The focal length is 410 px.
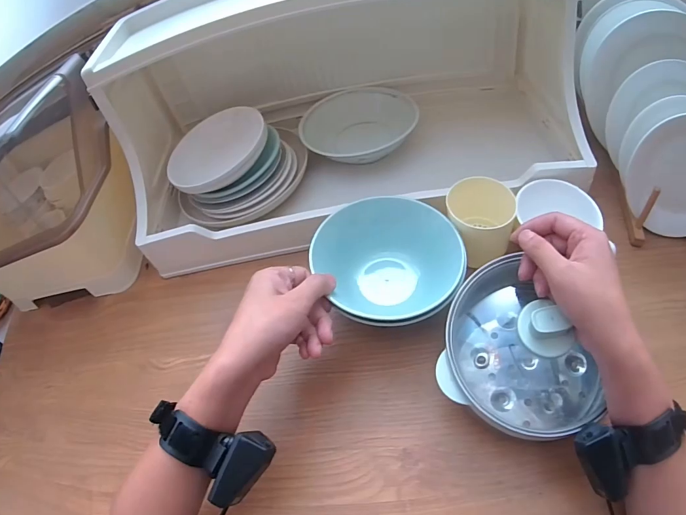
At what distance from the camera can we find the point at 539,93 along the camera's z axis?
51.1 centimetres

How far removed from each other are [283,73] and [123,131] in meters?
0.259

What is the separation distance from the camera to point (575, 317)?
0.874 feet

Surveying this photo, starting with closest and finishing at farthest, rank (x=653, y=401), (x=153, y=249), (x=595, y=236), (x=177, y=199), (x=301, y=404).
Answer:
(x=653, y=401)
(x=595, y=236)
(x=301, y=404)
(x=153, y=249)
(x=177, y=199)

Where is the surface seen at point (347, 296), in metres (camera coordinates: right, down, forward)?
(0.005, 0.040, 0.416)

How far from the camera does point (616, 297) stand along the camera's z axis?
247 mm

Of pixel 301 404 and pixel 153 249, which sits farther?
pixel 153 249

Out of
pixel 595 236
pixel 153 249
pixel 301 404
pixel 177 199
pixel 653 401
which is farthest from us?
pixel 177 199

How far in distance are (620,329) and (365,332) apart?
25.4 centimetres

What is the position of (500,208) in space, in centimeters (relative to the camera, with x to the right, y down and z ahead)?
(21.2, -7.0, 52.0)

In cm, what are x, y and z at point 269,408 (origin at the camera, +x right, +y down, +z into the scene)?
(-7.6, 15.3, 39.0)

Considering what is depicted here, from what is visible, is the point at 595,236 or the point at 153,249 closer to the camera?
the point at 595,236

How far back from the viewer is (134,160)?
46.5 centimetres

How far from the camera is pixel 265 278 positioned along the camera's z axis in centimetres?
34.0

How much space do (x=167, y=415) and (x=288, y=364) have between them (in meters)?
0.162

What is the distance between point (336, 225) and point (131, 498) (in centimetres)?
31.9

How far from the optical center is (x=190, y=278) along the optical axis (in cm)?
50.3

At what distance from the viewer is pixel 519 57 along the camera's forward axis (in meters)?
0.536

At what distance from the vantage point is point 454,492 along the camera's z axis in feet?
1.004

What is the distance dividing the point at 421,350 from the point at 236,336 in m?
0.192

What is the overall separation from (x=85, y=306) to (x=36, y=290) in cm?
11.8

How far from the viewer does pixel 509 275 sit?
0.364m
